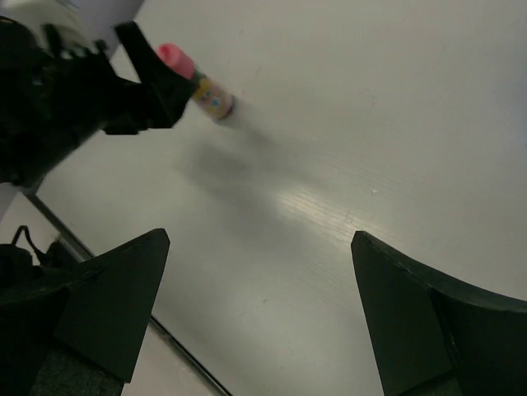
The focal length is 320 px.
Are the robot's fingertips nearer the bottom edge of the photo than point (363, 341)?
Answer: No.
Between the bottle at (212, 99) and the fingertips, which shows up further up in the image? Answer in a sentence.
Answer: In the image, the bottle at (212, 99) appears further up.
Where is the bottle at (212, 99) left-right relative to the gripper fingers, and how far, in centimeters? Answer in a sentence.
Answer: The left/right gap between the gripper fingers and the bottle at (212, 99) measures 7.5 cm to the left.
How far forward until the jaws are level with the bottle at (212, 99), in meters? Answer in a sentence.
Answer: Looking down the gripper's axis, the fingertips are behind the bottle at (212, 99) by 0.300 m.
